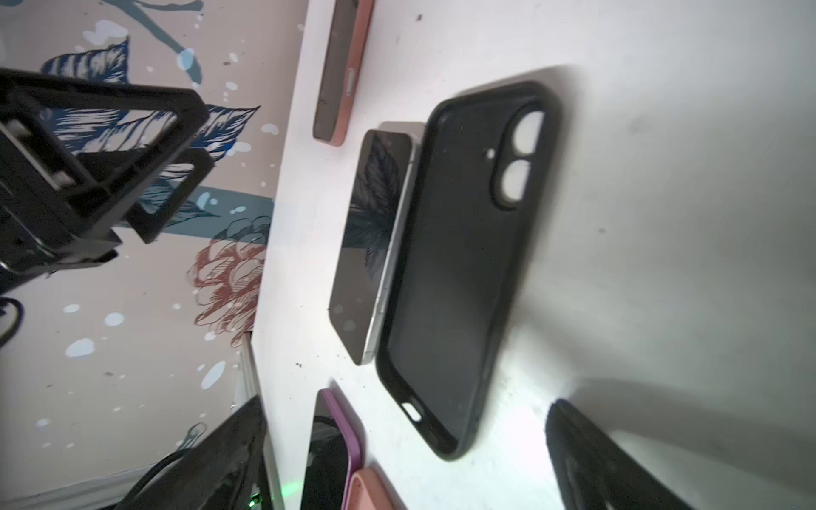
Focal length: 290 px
- how much do we translate the arm in the plane normal to the approach direction to target the black phone case at [477, 232]
Options: 3.3cm to the right / 3.6cm up | 3.3cm to the left / 3.6cm up | 3.3cm to the right / 3.6cm down | 3.3cm to the left / 3.6cm down
- 3.3cm to the right / 3.6cm up
- Checking alignment with the pink-edged phone at [327, 119]: does the arm go left or right?
Options: right | left
- left
- In the image, to point at the pink-edged phone at [327, 119], up or down for the end effector?
Options: down | up
- up
- Give the along-axis distance from the fingertip plane to the black phone case at [477, 232].
Options: 3.5cm | 5.6cm | 2.2cm
- 5.6cm
- how far forward along the approach axis is the pink-edged phone at [327, 119] relative to the finger tips
Options: 48.1cm | 23.9cm
- 23.9cm
